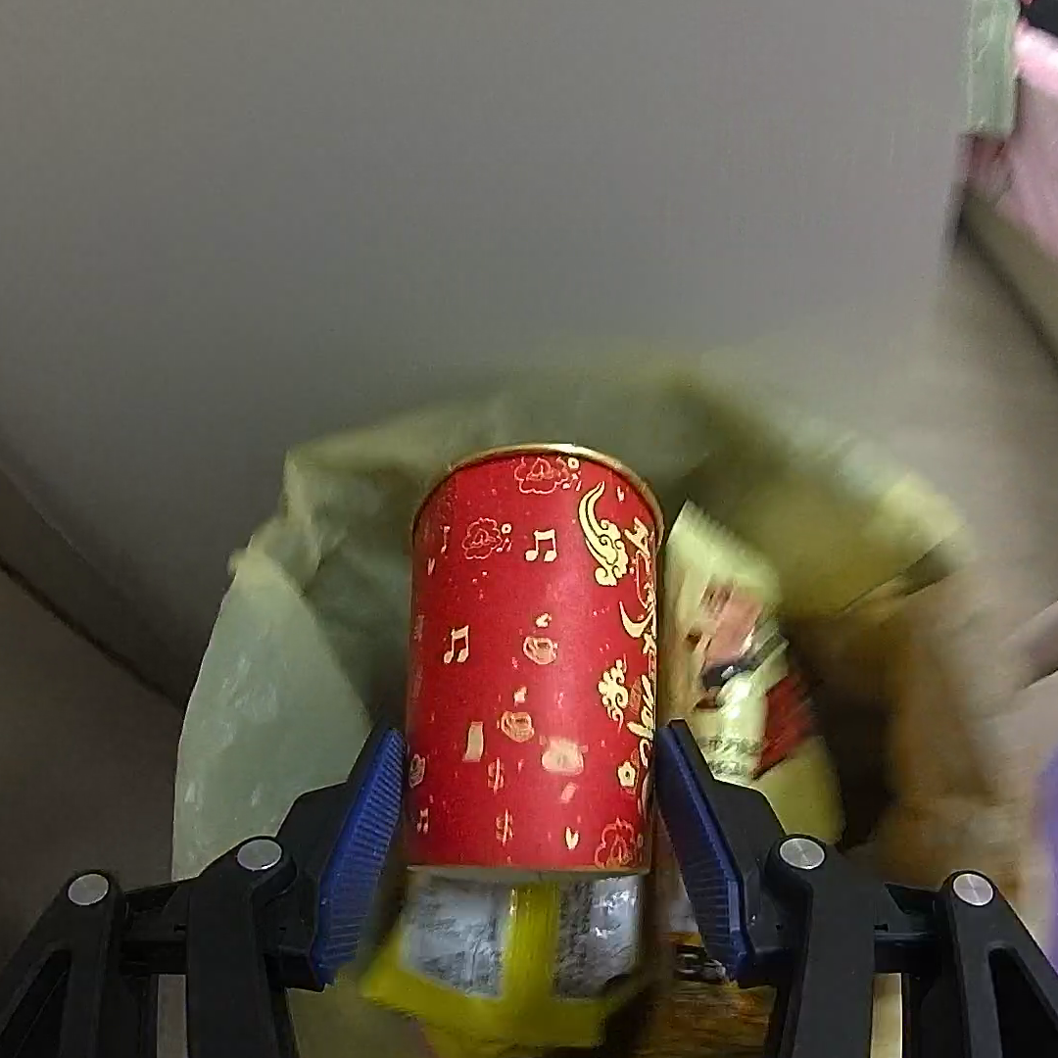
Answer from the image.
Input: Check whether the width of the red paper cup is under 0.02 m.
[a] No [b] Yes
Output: a
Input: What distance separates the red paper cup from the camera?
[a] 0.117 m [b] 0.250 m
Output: a
